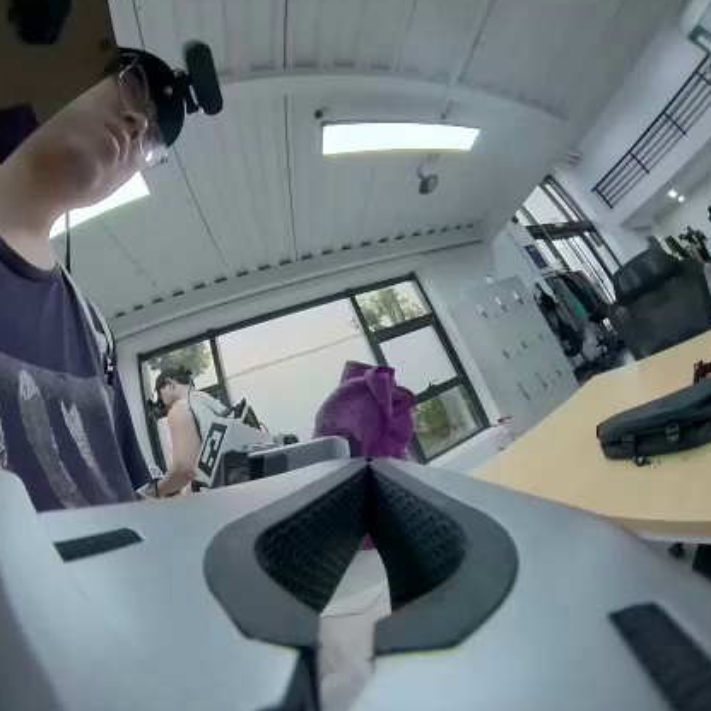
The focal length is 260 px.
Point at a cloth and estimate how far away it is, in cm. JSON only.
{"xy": [370, 409], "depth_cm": 18.0}
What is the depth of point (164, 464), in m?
2.14
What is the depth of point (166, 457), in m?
2.18
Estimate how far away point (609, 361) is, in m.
2.63
